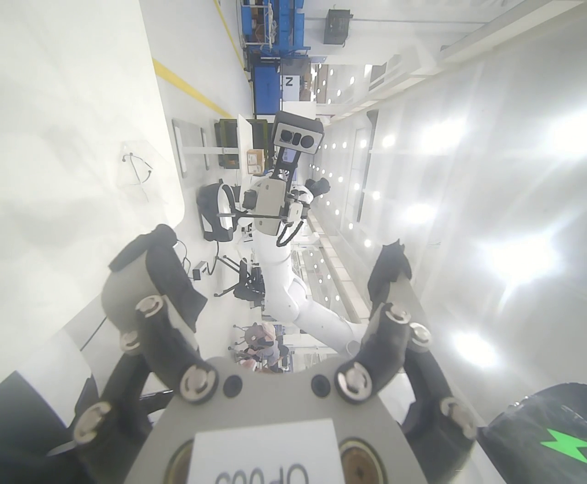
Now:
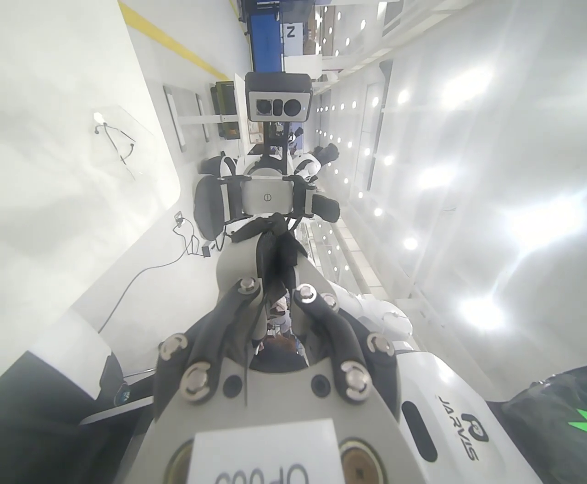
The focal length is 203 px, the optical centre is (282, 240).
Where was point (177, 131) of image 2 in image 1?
[181, 159]
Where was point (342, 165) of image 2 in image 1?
[333, 198]
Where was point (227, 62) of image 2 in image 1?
[231, 102]
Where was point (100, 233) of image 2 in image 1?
[114, 246]
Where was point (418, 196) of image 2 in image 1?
[405, 229]
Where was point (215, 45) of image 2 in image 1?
[222, 88]
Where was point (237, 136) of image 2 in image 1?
[236, 166]
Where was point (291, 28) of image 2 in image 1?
[290, 79]
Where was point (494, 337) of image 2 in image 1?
[486, 375]
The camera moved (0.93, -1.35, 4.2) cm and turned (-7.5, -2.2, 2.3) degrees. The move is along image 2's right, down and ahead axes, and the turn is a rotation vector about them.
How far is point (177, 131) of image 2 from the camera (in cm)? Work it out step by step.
Match in image 1: (181, 159)
Lens distortion: small
Corrected for the turn = (181, 159) rotated by (7.5, 2.2, -2.3) degrees = (181, 133)
Parallax in x = 181 - 177 = 4 px, too small to triangulate
Depth ~ 185.2 cm
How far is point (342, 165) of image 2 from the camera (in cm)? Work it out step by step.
Match in image 1: (333, 198)
Lens distortion: small
Corrected for the turn = (333, 198) rotated by (7.5, 2.2, -2.3) degrees = (341, 166)
Parallax in x = 341 - 342 = -1 px, too small to triangulate
Depth ~ 748.2 cm
